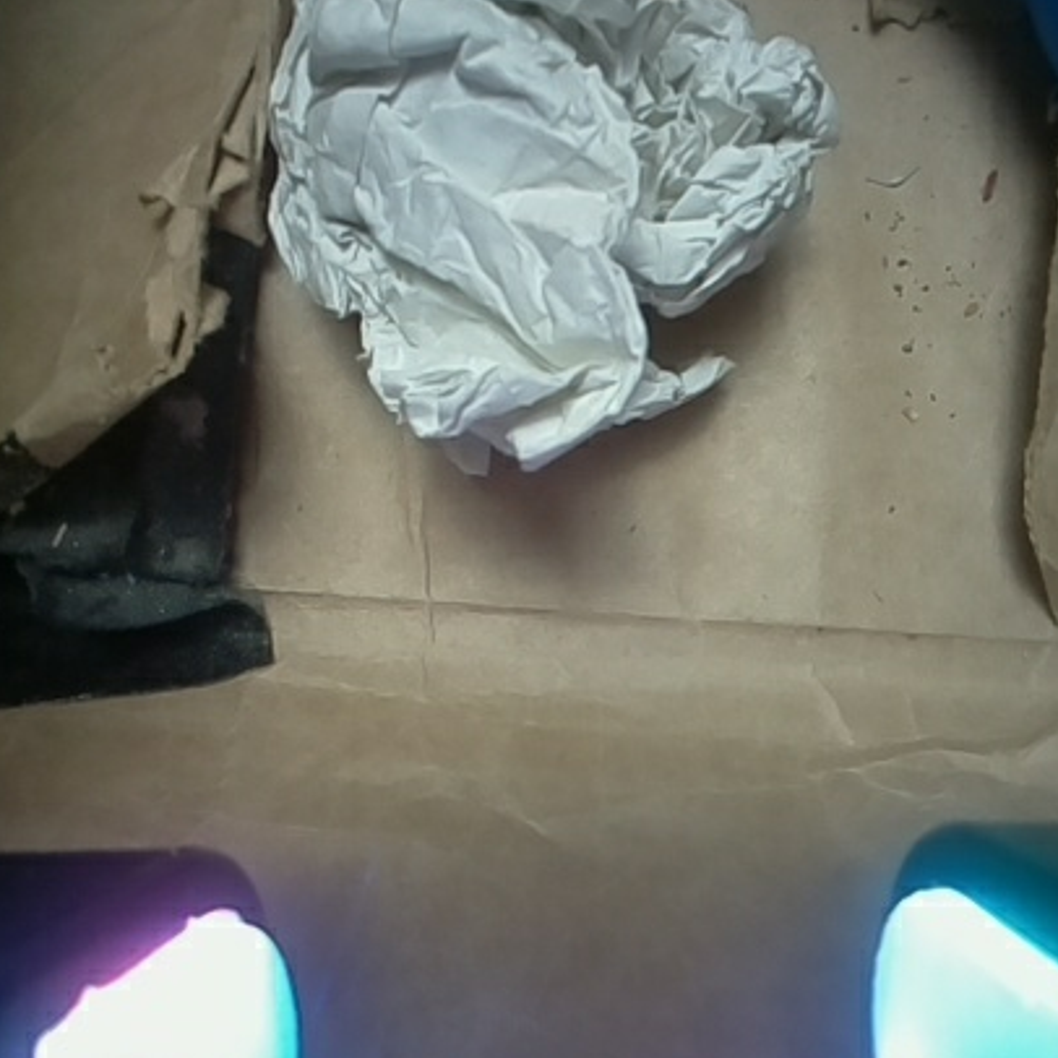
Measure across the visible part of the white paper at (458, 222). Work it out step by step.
Physical span: about 5.5 cm
Endpoints: (269, 222), (788, 222)
Span in the image = 788 - 269 = 519 px
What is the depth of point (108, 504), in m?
0.10
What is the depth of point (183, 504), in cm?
10.2
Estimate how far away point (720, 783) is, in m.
0.11
